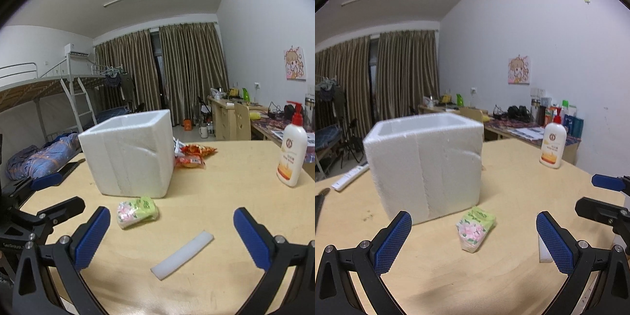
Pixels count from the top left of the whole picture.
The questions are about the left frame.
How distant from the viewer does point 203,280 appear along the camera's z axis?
13.8cm

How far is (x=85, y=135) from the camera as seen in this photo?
282 mm

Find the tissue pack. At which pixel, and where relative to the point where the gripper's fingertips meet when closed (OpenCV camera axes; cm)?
[136, 211], offset (-5.2, 5.3, 12.4)

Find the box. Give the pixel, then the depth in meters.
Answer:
[128, 155], 0.278 meters

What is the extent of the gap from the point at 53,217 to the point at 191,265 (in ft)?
0.604

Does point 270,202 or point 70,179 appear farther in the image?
point 70,179

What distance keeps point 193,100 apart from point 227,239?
3.576 meters

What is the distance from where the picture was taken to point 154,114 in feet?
1.274

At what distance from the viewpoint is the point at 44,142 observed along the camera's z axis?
6.911 feet

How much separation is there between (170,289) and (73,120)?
3435mm

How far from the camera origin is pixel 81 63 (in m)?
2.861

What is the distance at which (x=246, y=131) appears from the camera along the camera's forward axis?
0.814 m

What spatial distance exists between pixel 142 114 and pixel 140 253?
33.5cm

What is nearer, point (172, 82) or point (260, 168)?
point (260, 168)

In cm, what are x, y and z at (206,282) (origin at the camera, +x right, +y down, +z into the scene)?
(6.0, 16.3, 13.5)

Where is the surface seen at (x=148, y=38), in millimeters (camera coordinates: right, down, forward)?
(-301, -2983, 2857)

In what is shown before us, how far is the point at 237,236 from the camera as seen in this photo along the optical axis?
188mm

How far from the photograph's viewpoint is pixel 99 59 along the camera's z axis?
3.262 meters

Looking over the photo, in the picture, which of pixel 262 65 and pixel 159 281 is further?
pixel 262 65

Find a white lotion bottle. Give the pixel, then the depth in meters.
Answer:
(291, 155), 0.227 meters
